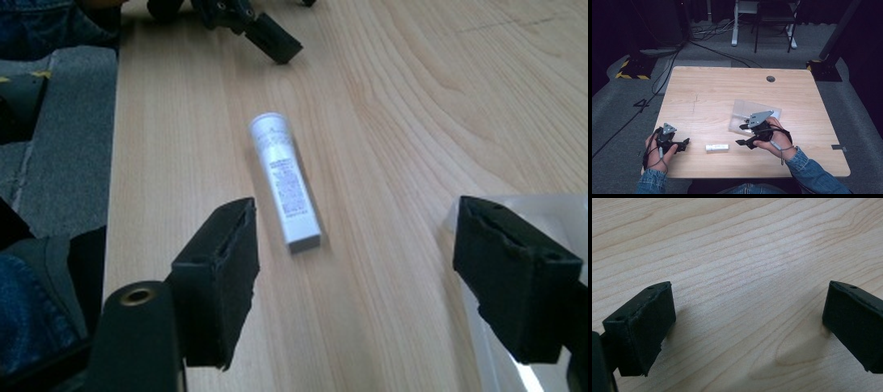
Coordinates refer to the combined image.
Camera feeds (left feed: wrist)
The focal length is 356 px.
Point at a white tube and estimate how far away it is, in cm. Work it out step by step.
Location: (283, 180)
Endpoints: (270, 186), (303, 175)
Apparent size = sqrt((303 - 270)^2 + (186 - 175)^2) = 35 px
Physical size ≈ 2.0 cm
Distance from the camera = focal length * physical size / apparent size = 356 * 2.0 / 35 = 20.3 cm
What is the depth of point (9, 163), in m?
1.078
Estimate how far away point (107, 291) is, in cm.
19.2
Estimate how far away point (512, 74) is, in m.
0.280
